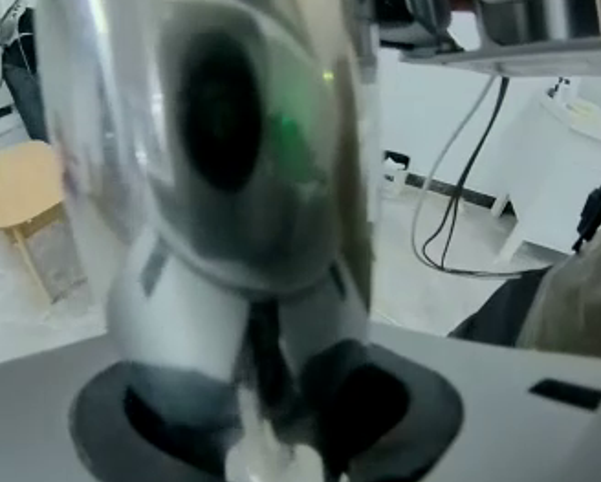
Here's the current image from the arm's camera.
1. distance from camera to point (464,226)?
156 cm, roughly.
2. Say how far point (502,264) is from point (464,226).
Straight line: 31 cm.
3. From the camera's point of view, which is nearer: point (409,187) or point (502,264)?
It looks like point (502,264) is nearer.
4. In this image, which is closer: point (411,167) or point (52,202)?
Should be point (52,202).
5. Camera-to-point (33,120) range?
Roughly 152 cm.
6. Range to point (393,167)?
Estimated at 170 cm.
